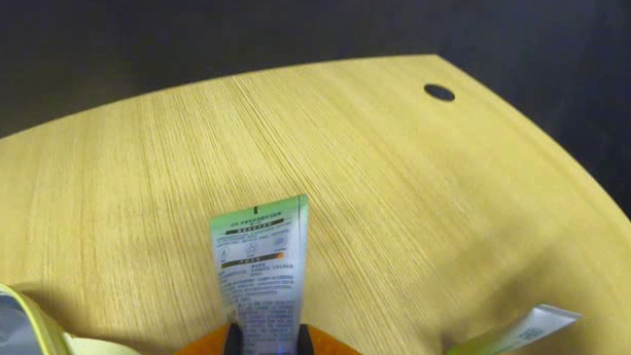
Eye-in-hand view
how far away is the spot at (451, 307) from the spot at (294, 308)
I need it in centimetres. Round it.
That's roughly 17 cm.

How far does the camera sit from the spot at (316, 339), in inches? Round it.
I'd estimate 5 in.

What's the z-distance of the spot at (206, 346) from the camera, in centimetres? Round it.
Around 11 cm.

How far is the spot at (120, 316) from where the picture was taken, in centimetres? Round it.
Around 20 cm.

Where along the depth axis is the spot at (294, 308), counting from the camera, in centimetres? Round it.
Approximately 13 cm.

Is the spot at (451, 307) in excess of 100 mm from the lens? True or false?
True

